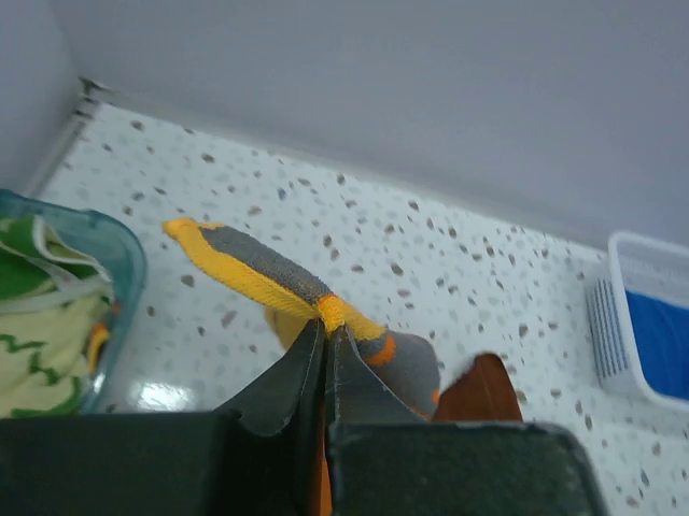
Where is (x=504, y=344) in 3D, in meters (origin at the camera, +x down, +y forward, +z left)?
(0.125, 0.627, -0.229)

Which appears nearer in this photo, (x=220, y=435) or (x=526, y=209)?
(x=220, y=435)

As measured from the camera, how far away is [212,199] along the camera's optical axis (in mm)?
608

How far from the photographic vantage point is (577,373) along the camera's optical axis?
63.7 cm

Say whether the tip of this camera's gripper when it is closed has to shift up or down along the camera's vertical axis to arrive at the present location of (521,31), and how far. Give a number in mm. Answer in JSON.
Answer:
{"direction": "up", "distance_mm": 288}

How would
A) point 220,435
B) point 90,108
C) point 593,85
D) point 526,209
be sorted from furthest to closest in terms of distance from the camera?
point 526,209
point 90,108
point 593,85
point 220,435

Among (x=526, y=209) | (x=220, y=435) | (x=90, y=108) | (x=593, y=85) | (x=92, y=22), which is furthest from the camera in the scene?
(x=526, y=209)

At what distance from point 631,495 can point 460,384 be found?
284 mm

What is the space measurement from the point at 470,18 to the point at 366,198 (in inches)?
11.54

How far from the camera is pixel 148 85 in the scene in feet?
2.100

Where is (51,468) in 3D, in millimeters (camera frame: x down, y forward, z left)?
(15, 31, 22)

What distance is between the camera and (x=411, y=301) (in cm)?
61.8

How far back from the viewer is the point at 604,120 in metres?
0.561

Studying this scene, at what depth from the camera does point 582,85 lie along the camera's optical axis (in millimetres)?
522

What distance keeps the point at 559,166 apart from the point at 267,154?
45.8 cm

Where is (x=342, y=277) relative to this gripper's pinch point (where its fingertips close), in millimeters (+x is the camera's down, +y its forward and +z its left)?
(-1, 458, 4)

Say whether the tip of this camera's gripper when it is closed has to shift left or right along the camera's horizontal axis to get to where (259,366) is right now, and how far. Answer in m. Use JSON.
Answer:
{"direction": "left", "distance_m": 0.106}

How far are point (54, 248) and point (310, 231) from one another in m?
0.317

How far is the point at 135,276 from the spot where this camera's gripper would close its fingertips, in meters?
0.373

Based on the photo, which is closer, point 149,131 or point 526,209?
point 149,131

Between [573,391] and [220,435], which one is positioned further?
[573,391]

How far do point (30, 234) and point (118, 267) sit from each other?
87 mm

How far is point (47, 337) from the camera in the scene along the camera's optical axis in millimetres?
428

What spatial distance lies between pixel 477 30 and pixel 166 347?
526mm

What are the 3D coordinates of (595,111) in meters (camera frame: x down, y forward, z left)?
(-0.200, 0.552, -0.325)

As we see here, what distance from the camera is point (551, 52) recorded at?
491mm

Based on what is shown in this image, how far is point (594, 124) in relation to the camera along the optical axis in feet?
1.866
